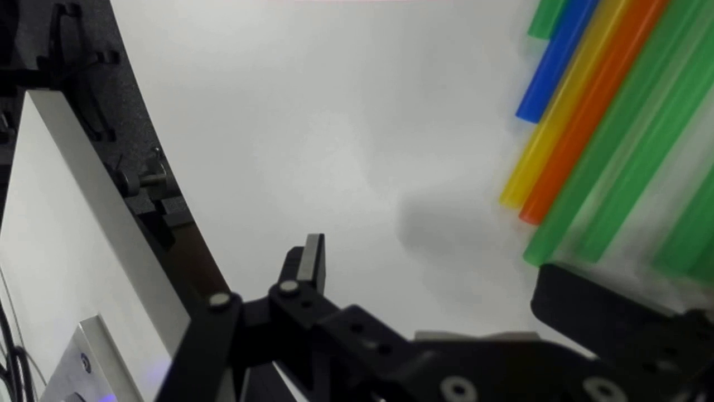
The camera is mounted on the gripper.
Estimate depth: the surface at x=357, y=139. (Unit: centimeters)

17.1 centimeters

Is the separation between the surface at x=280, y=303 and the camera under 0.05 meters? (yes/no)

no

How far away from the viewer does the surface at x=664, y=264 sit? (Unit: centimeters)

11.5 centimeters

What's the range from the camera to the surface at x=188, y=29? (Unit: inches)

8.8 inches

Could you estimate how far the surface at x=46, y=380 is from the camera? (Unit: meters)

0.429 meters

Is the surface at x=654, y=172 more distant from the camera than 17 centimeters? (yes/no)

no

